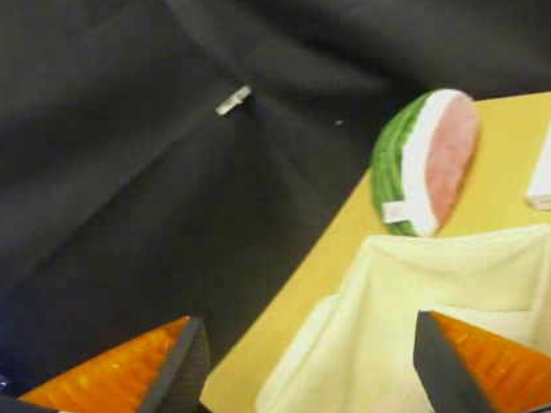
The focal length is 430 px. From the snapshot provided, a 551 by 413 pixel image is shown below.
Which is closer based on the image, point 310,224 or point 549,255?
point 549,255

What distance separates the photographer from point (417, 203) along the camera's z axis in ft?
1.875

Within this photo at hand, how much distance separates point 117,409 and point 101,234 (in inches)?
38.00

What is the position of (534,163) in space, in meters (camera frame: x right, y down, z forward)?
(0.382, -0.062, 0.553)

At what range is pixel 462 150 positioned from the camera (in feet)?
1.945

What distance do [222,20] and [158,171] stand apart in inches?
18.20

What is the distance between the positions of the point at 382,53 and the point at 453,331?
82.0 centimetres

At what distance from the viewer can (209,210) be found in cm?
109.9

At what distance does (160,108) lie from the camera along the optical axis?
1033 mm

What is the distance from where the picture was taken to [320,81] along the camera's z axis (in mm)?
968

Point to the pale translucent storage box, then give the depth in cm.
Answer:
(358, 367), 41.6 cm

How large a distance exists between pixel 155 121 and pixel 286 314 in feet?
2.097

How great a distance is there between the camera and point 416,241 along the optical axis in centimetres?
37.3

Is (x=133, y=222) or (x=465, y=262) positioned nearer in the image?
(x=465, y=262)

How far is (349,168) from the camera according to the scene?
1.120 metres

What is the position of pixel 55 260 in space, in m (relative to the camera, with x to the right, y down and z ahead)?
(-0.520, 0.162, 0.927)

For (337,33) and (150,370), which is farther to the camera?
(337,33)

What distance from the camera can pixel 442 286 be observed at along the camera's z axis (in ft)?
1.335
